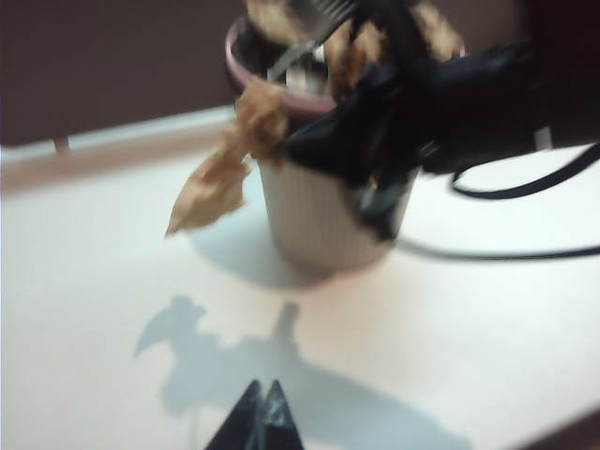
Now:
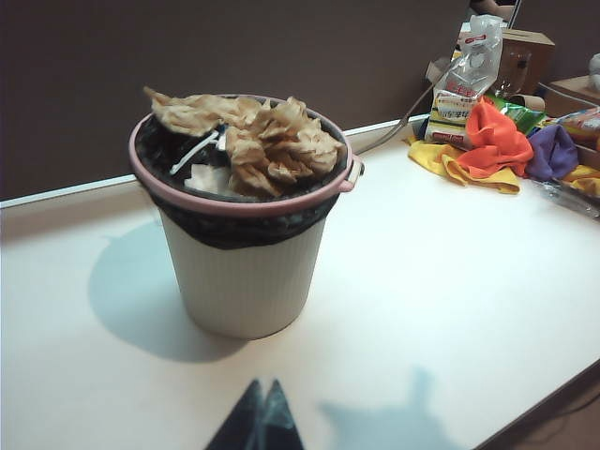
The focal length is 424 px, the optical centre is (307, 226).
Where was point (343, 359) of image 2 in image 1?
[433, 299]
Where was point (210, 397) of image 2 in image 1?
[293, 320]
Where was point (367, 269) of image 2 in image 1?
[463, 213]
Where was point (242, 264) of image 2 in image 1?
[333, 182]
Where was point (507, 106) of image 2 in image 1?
out of view
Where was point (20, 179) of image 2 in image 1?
[122, 109]
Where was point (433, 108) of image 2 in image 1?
hidden
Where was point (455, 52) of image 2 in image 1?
out of view
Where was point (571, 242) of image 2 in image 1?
out of view
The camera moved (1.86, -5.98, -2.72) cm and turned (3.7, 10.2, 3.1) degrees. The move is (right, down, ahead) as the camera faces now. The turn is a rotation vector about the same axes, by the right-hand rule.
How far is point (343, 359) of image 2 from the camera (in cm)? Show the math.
In image 1: (433, 299)
Lens distortion: small
Without the rotation = (433, 299) rotated by (-3.7, -10.2, -3.1) degrees = (360, 320)
Shift in y = 320 - 359 = -39 px
Pixels from centre = 320 - 226 = 94 px
Depth = (focal length * move down - pixels from centre * move ahead) / shift = (424 * (-5.98) - 94 * (-2.72)) / (-39) = (-2535.52 - (-255.68)) / (-39) = -2279.84 / (-39) = 58.5 cm
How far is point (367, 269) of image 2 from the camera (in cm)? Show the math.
In image 1: (463, 213)
Lens distortion: small
Without the rotation = (463, 213) rotated by (-3.7, -10.2, -3.1) degrees = (382, 234)
Shift in y = 234 - 269 = -35 px
Pixels from centre = 234 - 226 = 8 px
Depth = (focal length * move down - pixels from centre * move ahead) / shift = (424 * (-5.98) - 8 * (-2.72)) / (-35) = (-2535.52 - (-21.76)) / (-35) = -2513.76 / (-35) = 71.8 cm
